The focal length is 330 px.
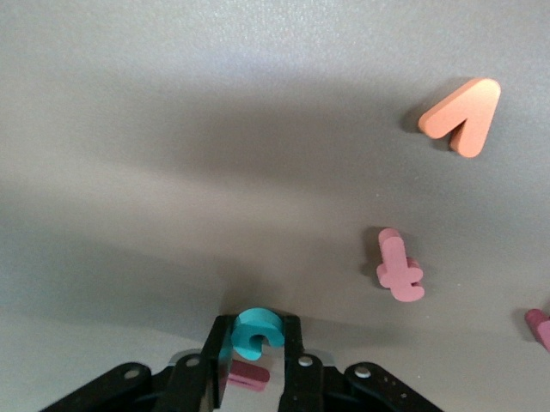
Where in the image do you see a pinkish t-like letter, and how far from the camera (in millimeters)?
(398, 266), 135 millimeters

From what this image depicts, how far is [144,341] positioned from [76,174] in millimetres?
88

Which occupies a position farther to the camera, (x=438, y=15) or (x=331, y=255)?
(x=331, y=255)

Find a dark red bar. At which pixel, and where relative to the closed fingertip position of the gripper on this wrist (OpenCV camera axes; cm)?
(249, 375), offset (-0.4, 2.1, 0.2)

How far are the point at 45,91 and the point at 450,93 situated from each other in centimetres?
14.3

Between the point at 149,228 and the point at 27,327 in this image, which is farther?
the point at 27,327

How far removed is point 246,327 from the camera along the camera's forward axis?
0.497ft

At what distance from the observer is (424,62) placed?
0.110 meters

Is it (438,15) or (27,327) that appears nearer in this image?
(438,15)

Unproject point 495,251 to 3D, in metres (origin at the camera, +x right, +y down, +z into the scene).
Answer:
(0.091, 0.018, 0.138)

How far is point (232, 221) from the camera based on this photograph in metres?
0.137

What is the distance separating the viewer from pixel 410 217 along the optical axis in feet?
0.437

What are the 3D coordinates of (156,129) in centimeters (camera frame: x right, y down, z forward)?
(-4.5, -3.0, 12.2)

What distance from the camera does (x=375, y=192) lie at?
129 millimetres

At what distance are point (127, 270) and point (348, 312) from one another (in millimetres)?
102

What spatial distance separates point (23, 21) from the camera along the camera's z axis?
0.109 m

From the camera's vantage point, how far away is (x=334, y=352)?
0.538 ft

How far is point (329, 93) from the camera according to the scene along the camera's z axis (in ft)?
0.379

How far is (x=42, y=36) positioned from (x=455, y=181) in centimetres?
15.5
